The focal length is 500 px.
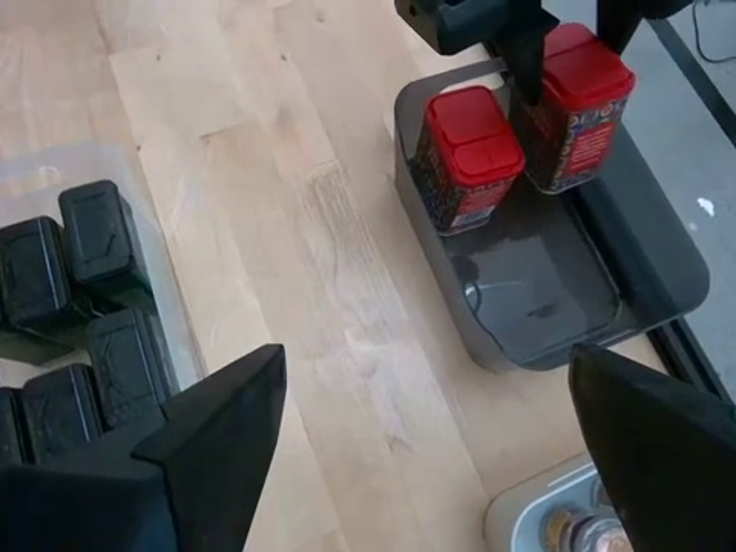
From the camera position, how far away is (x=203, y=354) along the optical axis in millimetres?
337

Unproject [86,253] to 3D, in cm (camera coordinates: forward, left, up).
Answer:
(26.5, 14.9, 1.2)

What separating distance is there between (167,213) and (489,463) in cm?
28.7

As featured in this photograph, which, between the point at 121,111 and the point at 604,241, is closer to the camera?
the point at 604,241

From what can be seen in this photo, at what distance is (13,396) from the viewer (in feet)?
0.795

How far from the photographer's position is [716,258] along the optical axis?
51.07 inches

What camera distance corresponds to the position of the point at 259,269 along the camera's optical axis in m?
0.357

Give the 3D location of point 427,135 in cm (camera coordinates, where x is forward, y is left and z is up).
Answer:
(31.3, -3.8, 8.9)

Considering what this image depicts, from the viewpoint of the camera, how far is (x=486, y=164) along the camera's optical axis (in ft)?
0.965

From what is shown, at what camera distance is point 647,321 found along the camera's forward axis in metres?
0.321

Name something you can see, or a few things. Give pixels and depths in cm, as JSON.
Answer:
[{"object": "dark grey bin", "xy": [606, 292], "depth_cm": 36.4}]

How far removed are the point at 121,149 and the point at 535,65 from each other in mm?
301

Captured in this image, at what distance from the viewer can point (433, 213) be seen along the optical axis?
34.2 cm

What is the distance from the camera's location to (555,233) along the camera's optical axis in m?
0.377

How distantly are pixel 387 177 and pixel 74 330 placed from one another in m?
0.234

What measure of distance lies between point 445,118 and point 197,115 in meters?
0.205

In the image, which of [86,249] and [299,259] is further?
[299,259]

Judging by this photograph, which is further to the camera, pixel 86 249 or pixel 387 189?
pixel 387 189
